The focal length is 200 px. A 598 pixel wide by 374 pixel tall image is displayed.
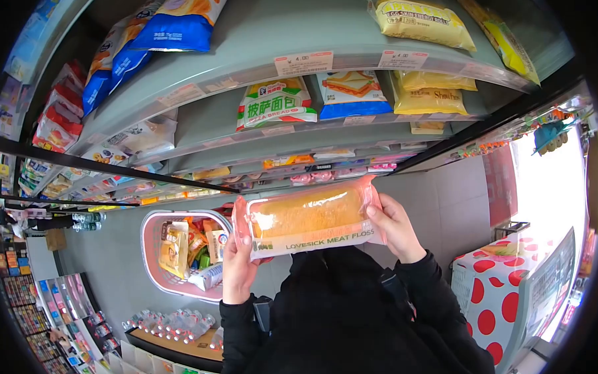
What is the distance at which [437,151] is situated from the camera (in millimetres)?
657

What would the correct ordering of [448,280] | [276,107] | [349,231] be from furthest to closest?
1. [448,280]
2. [276,107]
3. [349,231]

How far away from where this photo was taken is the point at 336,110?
31.7cm

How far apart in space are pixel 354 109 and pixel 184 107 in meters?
0.35

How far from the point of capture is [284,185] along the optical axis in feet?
3.74

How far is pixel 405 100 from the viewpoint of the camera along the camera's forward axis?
11.63 inches

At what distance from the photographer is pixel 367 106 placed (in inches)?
12.33

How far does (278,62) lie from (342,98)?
0.552 ft

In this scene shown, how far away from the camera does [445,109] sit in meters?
0.30

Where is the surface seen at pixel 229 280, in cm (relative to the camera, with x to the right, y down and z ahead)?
(-11.7, 16.0, 30.6)

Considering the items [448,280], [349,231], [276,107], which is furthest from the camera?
[448,280]

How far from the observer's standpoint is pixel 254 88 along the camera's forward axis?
337mm

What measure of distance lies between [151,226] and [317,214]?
703 mm

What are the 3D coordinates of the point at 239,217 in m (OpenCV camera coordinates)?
(-0.100, 0.051, 0.331)

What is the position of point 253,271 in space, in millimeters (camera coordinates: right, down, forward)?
(-83, 158, 351)

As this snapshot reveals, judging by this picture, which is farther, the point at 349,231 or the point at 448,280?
the point at 448,280

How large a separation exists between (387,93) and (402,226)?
0.25 metres

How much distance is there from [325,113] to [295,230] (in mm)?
194

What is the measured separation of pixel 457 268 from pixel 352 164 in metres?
1.10

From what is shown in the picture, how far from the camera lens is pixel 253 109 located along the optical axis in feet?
1.10

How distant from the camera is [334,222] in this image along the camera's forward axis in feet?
0.97

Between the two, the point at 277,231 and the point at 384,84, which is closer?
the point at 277,231
